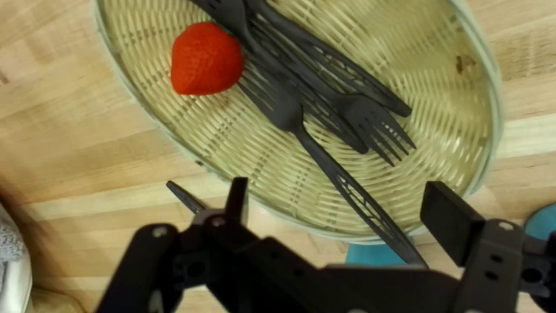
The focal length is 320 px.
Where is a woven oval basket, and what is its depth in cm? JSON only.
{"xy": [434, 78], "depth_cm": 19.4}
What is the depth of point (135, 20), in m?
0.216
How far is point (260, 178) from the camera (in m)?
0.235
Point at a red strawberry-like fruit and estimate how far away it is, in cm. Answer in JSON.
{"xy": [206, 58], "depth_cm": 18.9}
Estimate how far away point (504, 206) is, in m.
0.226
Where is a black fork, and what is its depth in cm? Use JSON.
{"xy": [323, 158], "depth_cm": 20.8}
